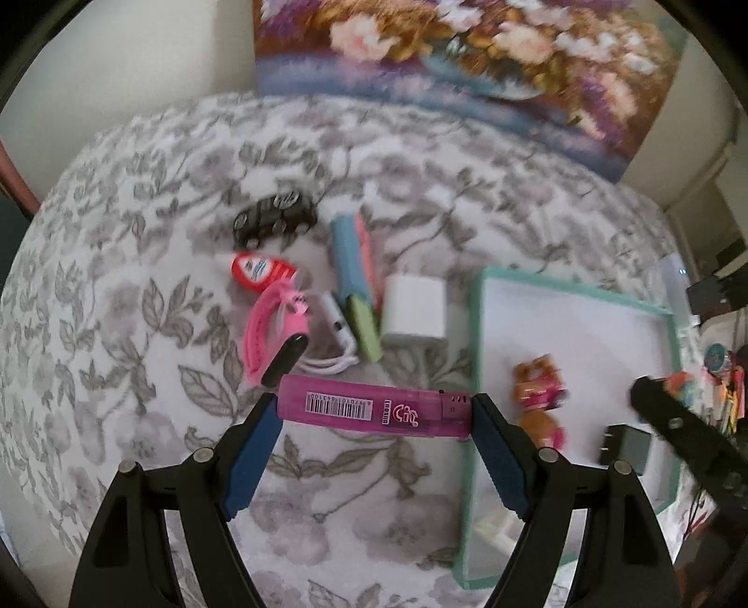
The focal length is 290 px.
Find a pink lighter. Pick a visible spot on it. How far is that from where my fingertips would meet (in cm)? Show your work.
Where the fingertips would meet: pixel (372, 396), depth ~ 13.1 cm
Pink lighter: pixel (374, 412), depth ~ 10.7 cm
Ahead = object depth - fingertip depth = 10.7 - 13.1 = -2.4 cm
Right of the fingertips ~ 0.1 cm
Down from the fingertips ~ 0.0 cm
Straight-line distance = sqrt(ahead**2 + right**2 + down**2) = sqrt((-2.4)**2 + 0.1**2 + 0.0**2) = 2.4 cm
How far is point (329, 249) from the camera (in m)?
0.221
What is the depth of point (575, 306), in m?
0.219
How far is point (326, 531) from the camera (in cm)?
15.4
